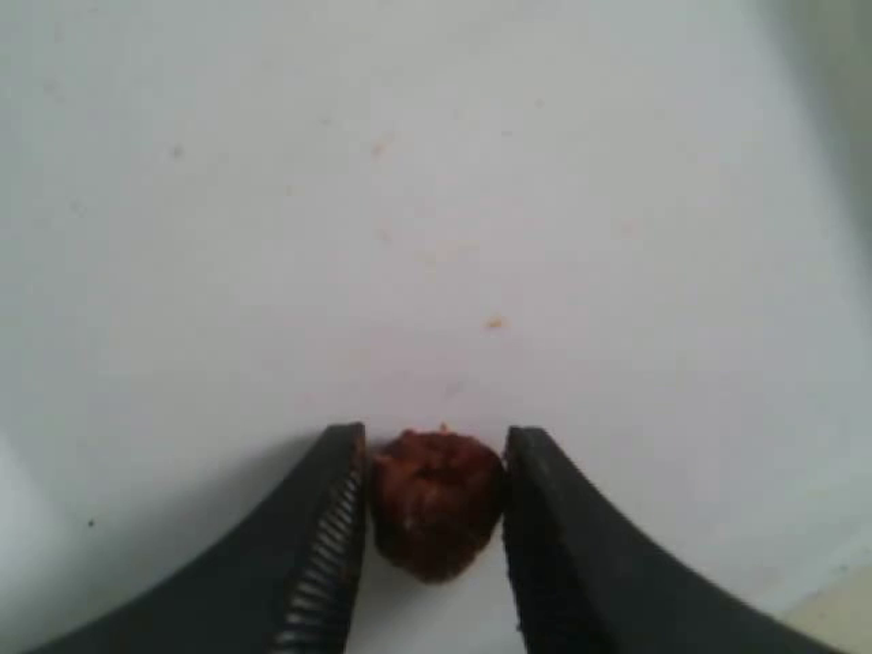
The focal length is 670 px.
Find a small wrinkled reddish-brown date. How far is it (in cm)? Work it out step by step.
Position in the image: (438, 483)
Endpoints: (437, 432), (437, 582)
Size in pixels = 582 - 432 = 150 px
Actual size ≈ 2.4 cm
Distance from the camera = focal length * actual size / size in pixels = 670 * 2.4 / 150 = 10.7 cm
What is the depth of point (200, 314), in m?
0.117
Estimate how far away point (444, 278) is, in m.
0.121
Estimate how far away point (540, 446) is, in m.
0.107
